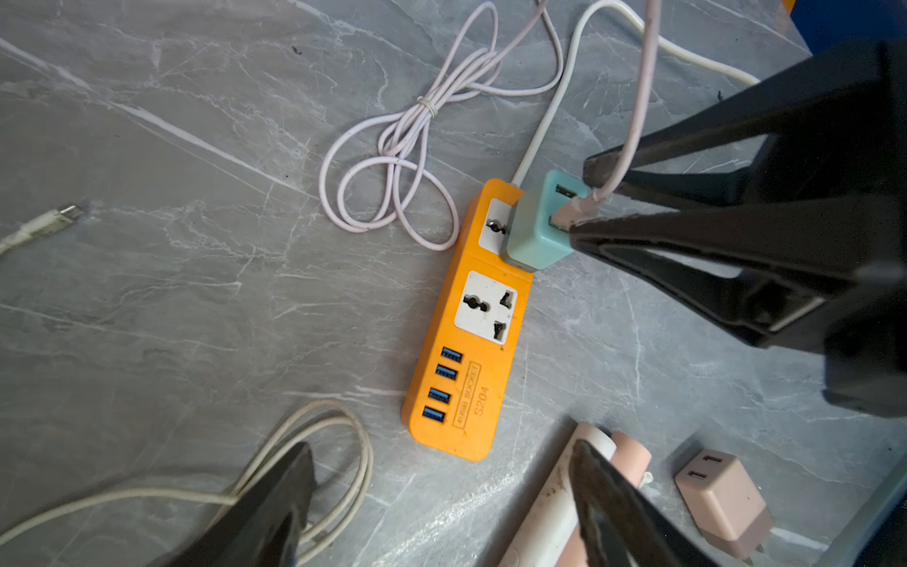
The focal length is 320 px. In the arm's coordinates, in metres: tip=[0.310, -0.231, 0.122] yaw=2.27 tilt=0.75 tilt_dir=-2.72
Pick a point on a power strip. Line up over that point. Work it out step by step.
Power strip: at (455, 396)
Where the gripper would land: (406, 415)
Offset right in the picture ≈ 0.026 m
Offset up in the picture ≈ 0.009 m
Picture right, in the arm's axes = (cos(yaw), sin(yaw)) = (cos(2.27), sin(2.27)) = (-0.644, 0.765)
Picture up, in the arm's axes = (-sin(yaw), cos(yaw)) = (-0.765, -0.644)
Move = offset right · picture right + offset up · picture up = 0.026 · (-0.644, 0.765) + 0.009 · (-0.765, -0.644) = (-0.024, 0.014) m
Target = tip + move = (0.310, -0.231) + (-0.024, 0.014) = (0.286, -0.217) m
Distance to move = √((-0.024)² + 0.014²) = 0.028 m
Lined up before the move (within 0.02 m)? 0.028 ≥ 0.02, so no
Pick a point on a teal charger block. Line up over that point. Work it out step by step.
Teal charger block: at (536, 244)
Where the gripper would land: (406, 415)
Offset right in the picture ≈ 0.062 m
Offset up in the picture ≈ 0.083 m
Picture right, in the arm's axes = (cos(yaw), sin(yaw)) = (cos(2.27), sin(2.27)) = (-0.644, 0.765)
Picture up, in the arm's axes = (-sin(yaw), cos(yaw)) = (-0.765, -0.644)
Move = offset right · picture right + offset up · picture up = 0.062 · (-0.644, 0.765) + 0.083 · (-0.765, -0.644) = (-0.103, -0.006) m
Target = tip + move = (0.310, -0.231) + (-0.103, -0.006) = (0.207, -0.237) m
Distance to move = √((-0.103)² + (-0.006)²) = 0.103 m
Lined up before the move (within 0.02 m)? 0.103 ≥ 0.02, so no
